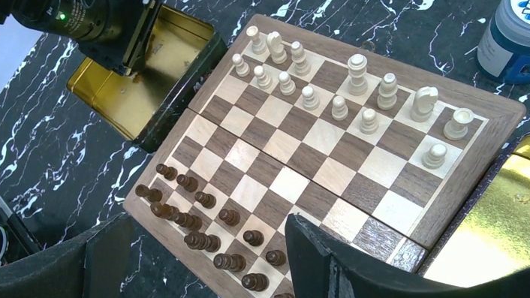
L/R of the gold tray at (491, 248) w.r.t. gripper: Right
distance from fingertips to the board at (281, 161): 19.5cm
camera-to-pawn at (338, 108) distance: 30.1cm
